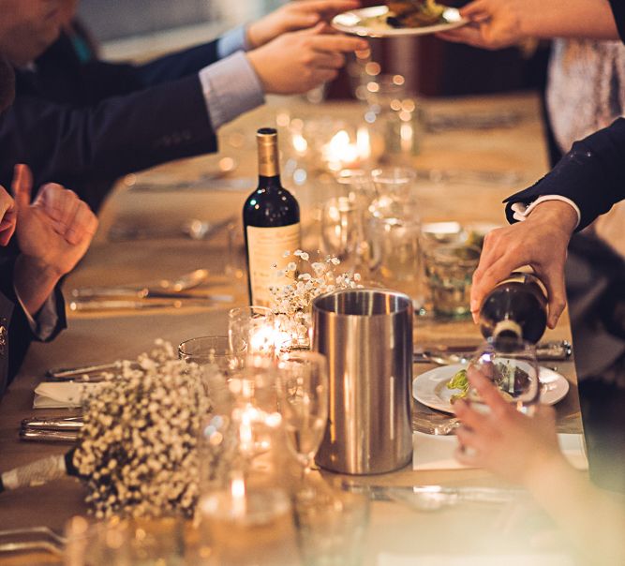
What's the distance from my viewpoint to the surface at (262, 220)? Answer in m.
About 1.97 meters.
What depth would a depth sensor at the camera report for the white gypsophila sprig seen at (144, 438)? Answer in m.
About 1.49 meters.
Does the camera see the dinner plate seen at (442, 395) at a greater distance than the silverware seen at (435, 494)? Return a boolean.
True
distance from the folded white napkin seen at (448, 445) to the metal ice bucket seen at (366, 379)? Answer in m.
About 0.17 meters.
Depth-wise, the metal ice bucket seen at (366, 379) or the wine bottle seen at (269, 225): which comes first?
The metal ice bucket.
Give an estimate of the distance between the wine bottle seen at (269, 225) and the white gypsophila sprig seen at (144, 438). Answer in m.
About 0.55 meters.
